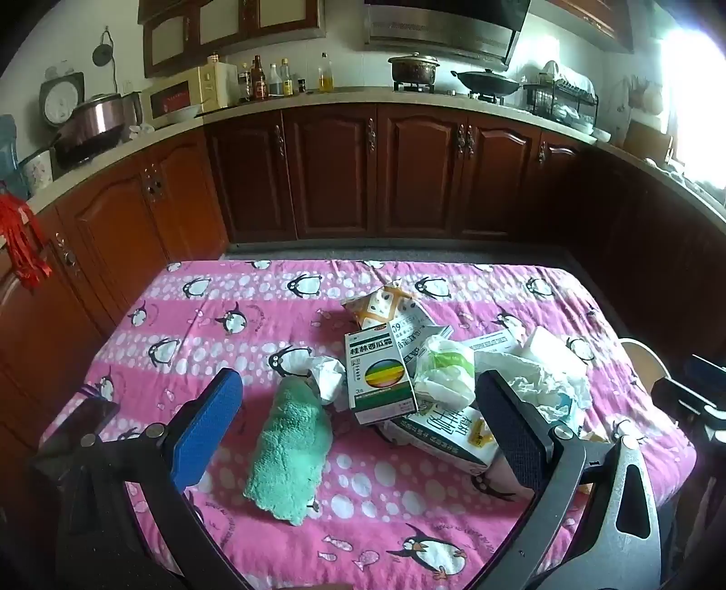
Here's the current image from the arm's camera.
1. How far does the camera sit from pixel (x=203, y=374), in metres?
About 0.291 m from the camera.
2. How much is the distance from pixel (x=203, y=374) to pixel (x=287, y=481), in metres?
Looks like 0.179 m.
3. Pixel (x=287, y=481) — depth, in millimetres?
The camera is 182 mm from pixel (x=287, y=481).
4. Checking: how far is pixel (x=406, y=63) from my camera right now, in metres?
Roughly 0.952 m from the viewpoint.
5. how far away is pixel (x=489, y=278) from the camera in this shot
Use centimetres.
I'd estimate 42.2 cm.
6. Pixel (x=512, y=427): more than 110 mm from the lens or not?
no
